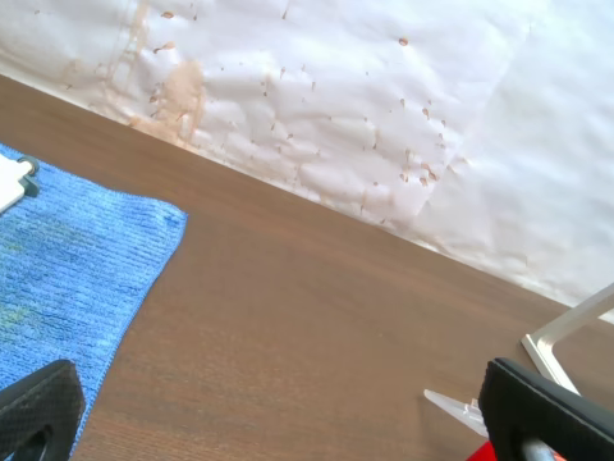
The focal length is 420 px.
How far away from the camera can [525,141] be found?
62.2 cm

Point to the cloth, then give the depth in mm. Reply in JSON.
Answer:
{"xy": [12, 319], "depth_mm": 255}

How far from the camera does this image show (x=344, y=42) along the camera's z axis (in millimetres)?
547

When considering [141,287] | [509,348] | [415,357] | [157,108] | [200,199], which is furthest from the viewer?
[157,108]

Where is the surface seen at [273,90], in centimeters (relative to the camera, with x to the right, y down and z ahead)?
(-4.8, -19.2, 56.7)

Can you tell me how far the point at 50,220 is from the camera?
13.54 inches

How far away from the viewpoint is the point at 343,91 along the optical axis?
0.574 metres

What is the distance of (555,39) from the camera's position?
56.4 cm

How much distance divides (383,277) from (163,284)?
11.41 inches

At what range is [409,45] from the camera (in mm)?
555

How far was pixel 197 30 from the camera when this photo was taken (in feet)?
1.729

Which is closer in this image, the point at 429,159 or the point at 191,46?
the point at 191,46

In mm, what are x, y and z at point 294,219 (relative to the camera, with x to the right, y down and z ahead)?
(-18, -15, 561)

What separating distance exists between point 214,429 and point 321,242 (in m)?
0.308

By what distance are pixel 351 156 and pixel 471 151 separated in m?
0.174

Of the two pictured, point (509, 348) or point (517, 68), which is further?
point (517, 68)

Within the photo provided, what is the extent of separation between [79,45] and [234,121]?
0.225 metres

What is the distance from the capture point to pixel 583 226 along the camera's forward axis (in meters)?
0.689
